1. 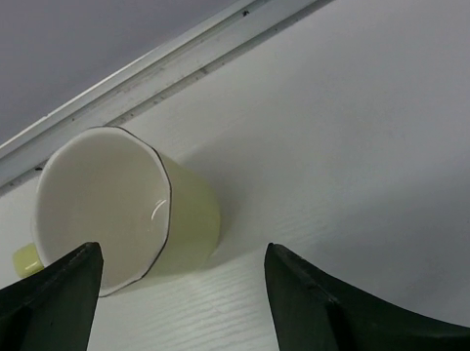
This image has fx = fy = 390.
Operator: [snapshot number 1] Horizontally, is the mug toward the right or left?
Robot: left
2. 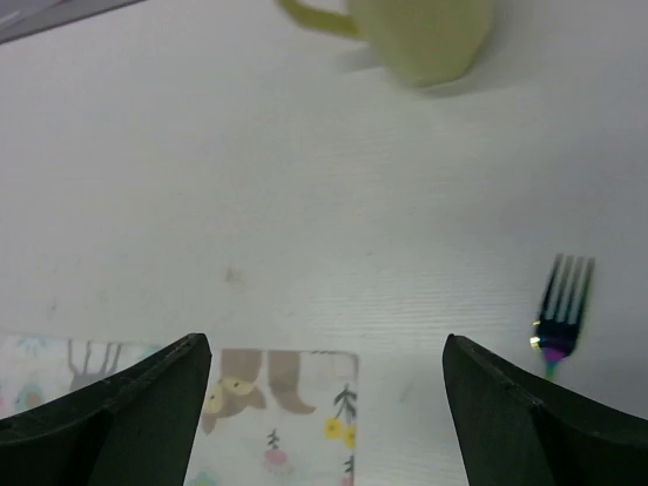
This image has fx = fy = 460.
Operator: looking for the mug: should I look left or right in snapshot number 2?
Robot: right
